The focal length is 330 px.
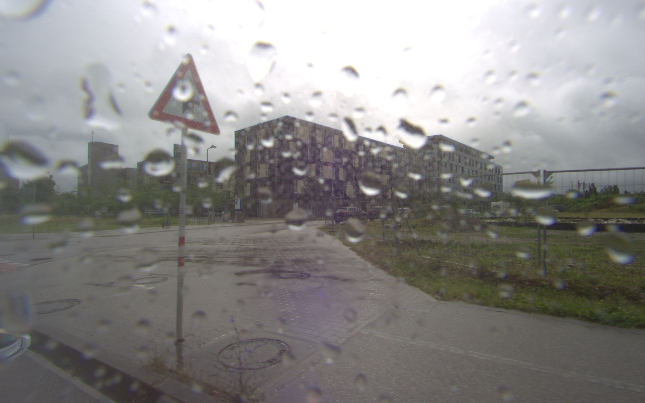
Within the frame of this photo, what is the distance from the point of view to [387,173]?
251 feet

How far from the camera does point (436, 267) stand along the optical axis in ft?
20.9

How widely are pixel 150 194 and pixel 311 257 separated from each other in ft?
125

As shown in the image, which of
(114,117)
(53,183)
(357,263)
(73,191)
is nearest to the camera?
(114,117)

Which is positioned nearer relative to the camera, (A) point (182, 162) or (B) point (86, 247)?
(A) point (182, 162)

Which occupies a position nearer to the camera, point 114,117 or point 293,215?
point 114,117

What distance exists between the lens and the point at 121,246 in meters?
14.3

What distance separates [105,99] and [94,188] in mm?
69859

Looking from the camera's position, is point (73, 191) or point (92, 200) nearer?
point (92, 200)

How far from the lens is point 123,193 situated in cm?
4664

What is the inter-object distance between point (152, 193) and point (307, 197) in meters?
19.1

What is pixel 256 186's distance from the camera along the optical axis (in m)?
60.1

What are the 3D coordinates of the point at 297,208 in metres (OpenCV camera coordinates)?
(-4.27, 0.13, 55.42)

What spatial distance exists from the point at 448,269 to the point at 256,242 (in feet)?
31.6

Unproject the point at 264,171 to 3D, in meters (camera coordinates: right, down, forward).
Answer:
(-10.32, -6.22, 58.47)

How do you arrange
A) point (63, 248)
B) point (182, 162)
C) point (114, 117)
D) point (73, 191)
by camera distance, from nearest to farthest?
point (114, 117)
point (182, 162)
point (63, 248)
point (73, 191)

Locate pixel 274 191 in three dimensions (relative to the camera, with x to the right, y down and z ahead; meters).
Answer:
(-8.21, -2.66, 56.42)

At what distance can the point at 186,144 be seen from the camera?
142 inches

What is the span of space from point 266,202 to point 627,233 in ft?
157

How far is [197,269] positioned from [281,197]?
4800cm

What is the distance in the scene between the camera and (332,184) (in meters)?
62.4

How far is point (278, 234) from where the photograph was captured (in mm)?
20161

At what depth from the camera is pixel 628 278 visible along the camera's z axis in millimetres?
6462
